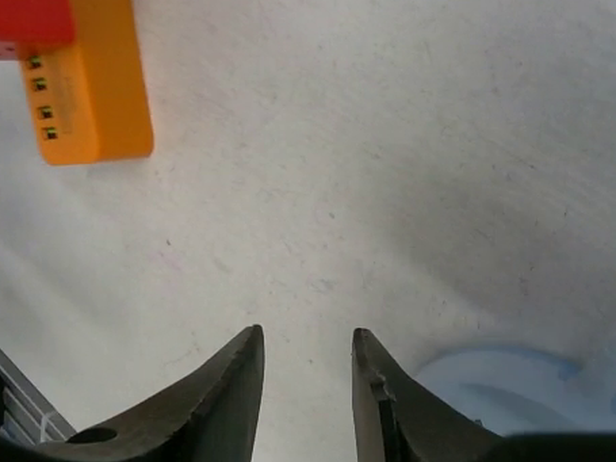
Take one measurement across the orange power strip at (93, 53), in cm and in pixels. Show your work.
Physical size: about 5.6 cm
Edges: (23, 65), (139, 46)
Size in pixels = sqrt((139 - 23)^2 + (65 - 46)^2) = 118 px
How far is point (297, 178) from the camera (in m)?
0.210
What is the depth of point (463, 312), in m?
0.186
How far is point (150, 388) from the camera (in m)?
0.316
